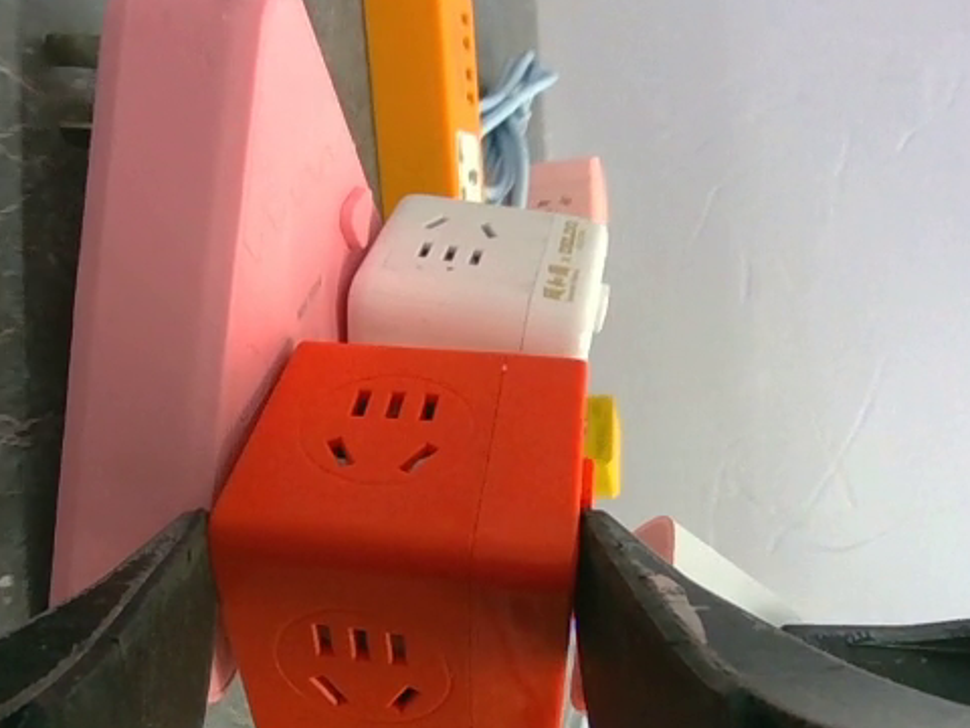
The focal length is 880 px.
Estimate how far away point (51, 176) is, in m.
0.169
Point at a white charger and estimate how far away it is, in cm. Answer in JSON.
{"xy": [479, 271], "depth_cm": 20.8}
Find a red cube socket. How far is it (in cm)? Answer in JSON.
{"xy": [403, 500], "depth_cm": 13.7}
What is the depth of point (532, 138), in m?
0.702
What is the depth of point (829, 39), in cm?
70.0
